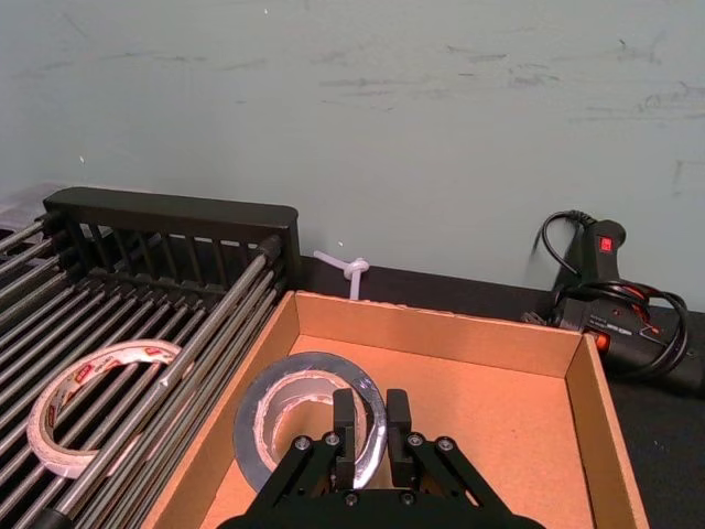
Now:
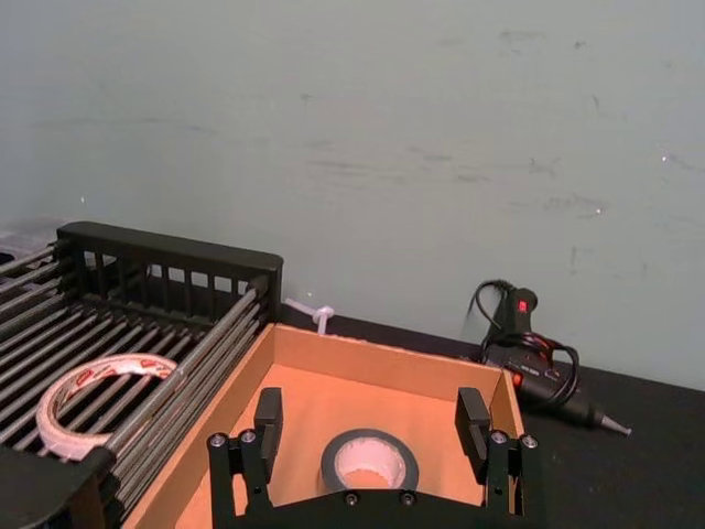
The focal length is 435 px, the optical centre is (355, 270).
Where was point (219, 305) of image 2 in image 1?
[232, 272]
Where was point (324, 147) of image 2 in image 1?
[336, 61]
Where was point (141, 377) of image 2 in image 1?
[150, 365]
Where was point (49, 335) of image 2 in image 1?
[54, 320]
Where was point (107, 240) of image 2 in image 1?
[100, 209]
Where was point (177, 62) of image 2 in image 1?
out of view
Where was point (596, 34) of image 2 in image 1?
out of view
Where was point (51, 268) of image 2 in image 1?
[43, 245]
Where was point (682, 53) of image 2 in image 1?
out of view
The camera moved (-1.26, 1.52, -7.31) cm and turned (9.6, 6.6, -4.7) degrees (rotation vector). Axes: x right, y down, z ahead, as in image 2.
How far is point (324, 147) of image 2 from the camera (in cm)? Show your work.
Same point in image 1: (336, 61)
Lens distortion: small
Corrected for the turn = (336, 61) rotated by (-9.6, -6.6, 4.7) degrees = (302, 141)
Disparity in x = 302 - 324 = -22 px
Pixels from centre = 302 - 355 = -53 px
Depth = (focal length × move right - pixels from centre × move ahead) / disparity = (435 × (-1.26) - (-53) × (-7.31)) / (-22) = (-548.1 - 387.43) / (-22) = -935.53 / (-22) = 42.5 cm
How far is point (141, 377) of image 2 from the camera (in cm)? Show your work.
Same point in image 1: (150, 365)
Lens distortion: small
Corrected for the turn = (150, 365) rotated by (-9.6, -6.6, 4.7) degrees = (61, 433)
Disparity in x = 61 - 141 = -80 px
Pixels from centre = 61 - 355 = -294 px
Depth = (focal length × move right - pixels from centre × move ahead) / disparity = (435 × (-1.26) - (-294) × (-7.31)) / (-80) = (-548.1 - 2149.14) / (-80) = -2697.24 / (-80) = 33.7 cm
